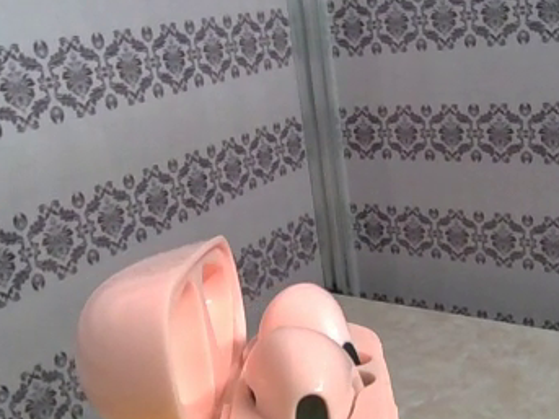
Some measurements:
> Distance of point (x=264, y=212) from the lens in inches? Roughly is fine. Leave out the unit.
32
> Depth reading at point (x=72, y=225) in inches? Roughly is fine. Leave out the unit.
23
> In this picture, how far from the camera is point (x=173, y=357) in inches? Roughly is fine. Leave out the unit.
3
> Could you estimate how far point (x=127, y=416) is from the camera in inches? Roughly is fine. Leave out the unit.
3
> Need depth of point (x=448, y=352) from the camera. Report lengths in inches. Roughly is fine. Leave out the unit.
27
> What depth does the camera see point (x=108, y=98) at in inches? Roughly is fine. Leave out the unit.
24
